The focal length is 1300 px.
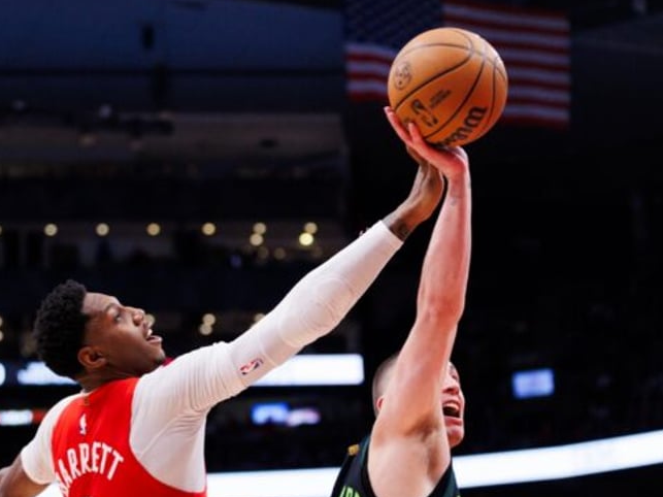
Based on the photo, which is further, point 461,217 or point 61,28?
point 61,28

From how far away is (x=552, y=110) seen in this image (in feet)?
54.1

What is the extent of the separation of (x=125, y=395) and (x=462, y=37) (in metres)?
1.37

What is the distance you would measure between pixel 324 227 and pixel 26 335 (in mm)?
6389

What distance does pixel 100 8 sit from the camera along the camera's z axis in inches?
792

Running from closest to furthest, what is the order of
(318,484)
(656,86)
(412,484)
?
(412,484), (318,484), (656,86)

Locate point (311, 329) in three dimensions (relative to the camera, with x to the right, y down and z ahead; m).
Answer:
(-0.05, 0.20, 3.19)

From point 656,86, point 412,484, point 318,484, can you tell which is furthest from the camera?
point 656,86

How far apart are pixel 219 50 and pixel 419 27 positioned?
6346 mm

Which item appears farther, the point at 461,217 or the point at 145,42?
the point at 145,42

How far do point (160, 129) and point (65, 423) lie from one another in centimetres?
1869

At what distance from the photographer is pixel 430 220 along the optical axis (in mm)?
24962

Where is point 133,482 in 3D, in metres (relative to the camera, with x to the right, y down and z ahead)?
(-0.53, 0.63, 3.48)

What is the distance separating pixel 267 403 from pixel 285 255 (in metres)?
3.32

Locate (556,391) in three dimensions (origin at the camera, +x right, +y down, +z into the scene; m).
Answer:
(3.83, 2.43, 22.23)

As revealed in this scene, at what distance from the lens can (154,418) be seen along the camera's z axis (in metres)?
3.44

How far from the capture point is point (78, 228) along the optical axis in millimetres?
26675

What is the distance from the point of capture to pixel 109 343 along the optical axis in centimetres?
369

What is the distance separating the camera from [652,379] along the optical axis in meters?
20.2

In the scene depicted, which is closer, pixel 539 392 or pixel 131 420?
pixel 131 420

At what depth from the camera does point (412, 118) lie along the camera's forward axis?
3.40 meters

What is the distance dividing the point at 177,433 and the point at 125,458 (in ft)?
0.59

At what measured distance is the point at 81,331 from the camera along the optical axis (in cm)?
365
